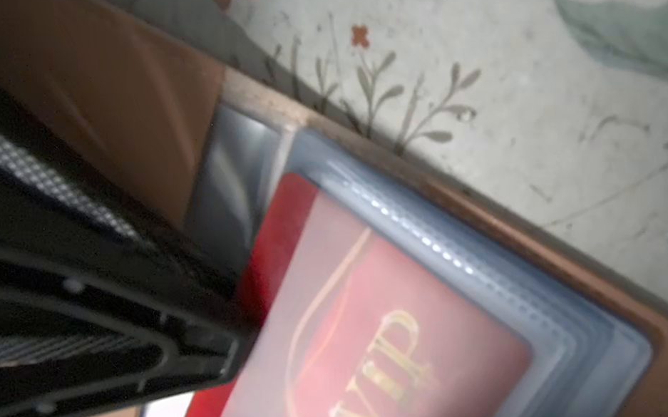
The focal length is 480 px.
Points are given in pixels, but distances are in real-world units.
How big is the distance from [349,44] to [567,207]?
0.159ft

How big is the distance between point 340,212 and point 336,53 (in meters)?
0.028

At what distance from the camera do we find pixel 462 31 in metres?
0.081

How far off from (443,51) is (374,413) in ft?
0.214

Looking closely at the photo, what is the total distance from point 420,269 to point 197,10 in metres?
0.067

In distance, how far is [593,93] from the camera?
7.1cm

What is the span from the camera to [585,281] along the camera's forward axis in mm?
76

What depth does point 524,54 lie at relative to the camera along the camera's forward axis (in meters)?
0.076

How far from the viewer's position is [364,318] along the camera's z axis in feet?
0.302

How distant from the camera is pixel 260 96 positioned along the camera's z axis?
101mm

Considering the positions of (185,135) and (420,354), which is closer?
(420,354)

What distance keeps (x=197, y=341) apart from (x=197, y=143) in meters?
0.038

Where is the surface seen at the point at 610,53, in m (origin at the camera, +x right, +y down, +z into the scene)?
(0.044, -0.023, 0.069)

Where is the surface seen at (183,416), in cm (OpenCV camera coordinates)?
(-3.4, 4.6, 12.3)

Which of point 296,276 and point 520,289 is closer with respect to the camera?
point 520,289

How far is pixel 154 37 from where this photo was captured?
0.366ft

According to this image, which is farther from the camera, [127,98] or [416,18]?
[127,98]

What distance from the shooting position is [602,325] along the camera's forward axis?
2.86 inches

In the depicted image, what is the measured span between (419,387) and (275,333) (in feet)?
0.103

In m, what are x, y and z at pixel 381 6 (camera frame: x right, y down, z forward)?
(0.009, -0.033, 0.088)

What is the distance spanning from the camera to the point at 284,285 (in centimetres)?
10.0
